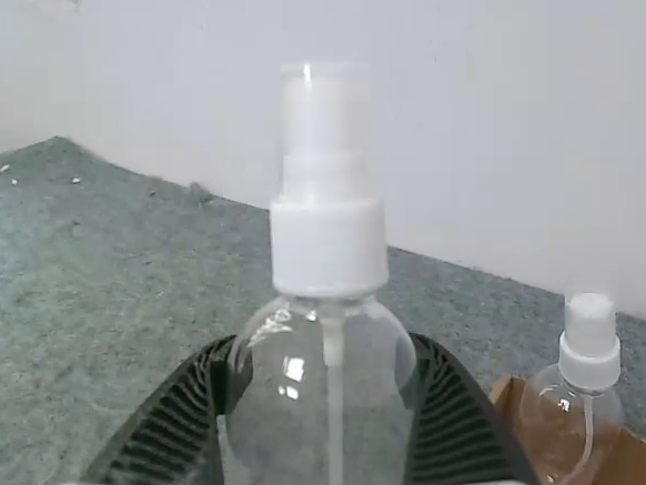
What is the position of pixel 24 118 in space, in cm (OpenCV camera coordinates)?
(-48.3, -20.2, 83.6)

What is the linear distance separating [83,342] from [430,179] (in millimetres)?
375

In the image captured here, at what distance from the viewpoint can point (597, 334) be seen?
0.262 m

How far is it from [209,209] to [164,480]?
56.4cm

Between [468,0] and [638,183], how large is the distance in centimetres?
22.9

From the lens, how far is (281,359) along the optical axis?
0.110 metres

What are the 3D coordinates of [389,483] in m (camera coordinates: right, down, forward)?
(0.015, 0.055, 0.114)

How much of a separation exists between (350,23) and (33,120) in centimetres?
58.7

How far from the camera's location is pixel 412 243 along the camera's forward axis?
1.935 ft

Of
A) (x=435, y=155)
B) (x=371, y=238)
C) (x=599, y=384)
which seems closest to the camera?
(x=371, y=238)

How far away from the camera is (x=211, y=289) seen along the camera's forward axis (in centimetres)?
50.6

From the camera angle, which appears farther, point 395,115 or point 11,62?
point 11,62

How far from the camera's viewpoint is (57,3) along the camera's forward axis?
0.676 meters

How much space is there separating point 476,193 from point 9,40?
71.1 centimetres

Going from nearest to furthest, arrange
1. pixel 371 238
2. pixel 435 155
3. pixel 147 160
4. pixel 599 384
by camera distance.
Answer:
pixel 371 238 → pixel 599 384 → pixel 435 155 → pixel 147 160

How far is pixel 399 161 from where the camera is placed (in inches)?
21.59

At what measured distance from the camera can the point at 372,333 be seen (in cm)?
11.1

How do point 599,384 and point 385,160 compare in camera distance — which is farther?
point 385,160

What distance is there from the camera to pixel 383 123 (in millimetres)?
540

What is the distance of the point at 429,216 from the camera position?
0.565 meters

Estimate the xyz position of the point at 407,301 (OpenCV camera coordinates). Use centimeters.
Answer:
(8.9, 6.1, 51.7)

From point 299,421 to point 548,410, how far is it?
0.241 meters

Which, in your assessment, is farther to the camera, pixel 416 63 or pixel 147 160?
pixel 147 160
